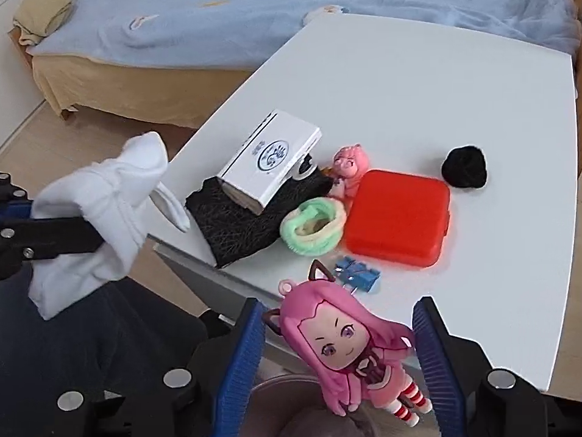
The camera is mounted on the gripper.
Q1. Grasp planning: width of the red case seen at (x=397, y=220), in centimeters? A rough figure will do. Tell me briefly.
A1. Probably around 6 cm.

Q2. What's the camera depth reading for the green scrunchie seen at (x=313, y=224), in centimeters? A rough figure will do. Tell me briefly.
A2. Roughly 23 cm from the viewpoint.

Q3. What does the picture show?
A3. A robot's grippers hold a pink-haired figurine and a white cloth near a white table with small items on it.

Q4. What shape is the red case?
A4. Rectangular with rounded corners.

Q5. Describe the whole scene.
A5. A white table holds a white box on black fabric, a red case, a green and cream scrunchie, a small pink figure and a few other items. In front of it, one gripper has a pink-haired figurine with cat-like ears, while another at the left holds a white cloth. A bed with a blue cover is in the background.

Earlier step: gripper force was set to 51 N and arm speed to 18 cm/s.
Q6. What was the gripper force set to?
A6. The gripper force was set to 51 N.

